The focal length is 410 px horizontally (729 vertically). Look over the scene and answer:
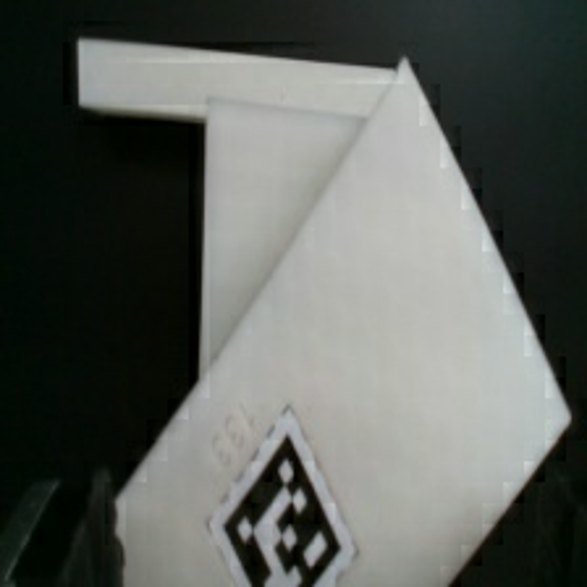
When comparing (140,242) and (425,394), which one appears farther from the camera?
(140,242)

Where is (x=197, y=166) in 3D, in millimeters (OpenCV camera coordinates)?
(-61, -42, 253)

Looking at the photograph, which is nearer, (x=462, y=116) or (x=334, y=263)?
(x=334, y=263)

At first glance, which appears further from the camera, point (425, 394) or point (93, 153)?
point (93, 153)

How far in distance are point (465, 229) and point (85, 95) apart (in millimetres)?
207

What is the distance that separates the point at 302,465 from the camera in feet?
0.305

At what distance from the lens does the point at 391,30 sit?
24.5cm

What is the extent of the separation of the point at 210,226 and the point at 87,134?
0.553 feet

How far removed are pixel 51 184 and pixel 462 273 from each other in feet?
0.827

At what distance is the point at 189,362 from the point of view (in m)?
0.263

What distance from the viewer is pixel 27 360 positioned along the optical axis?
26.3 cm

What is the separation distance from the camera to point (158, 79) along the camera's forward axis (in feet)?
0.724

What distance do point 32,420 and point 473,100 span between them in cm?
29.6

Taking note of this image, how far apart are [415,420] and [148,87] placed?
18.4cm

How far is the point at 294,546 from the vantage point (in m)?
0.094

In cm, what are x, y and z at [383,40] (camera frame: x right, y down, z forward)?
(5.1, -8.2, 24.5)

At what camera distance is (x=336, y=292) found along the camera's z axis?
91mm

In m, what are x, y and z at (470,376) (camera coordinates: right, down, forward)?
(0.038, 0.011, 0.091)

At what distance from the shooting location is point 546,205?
25.2 cm

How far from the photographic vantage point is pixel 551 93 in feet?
0.811

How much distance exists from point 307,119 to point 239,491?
0.210ft
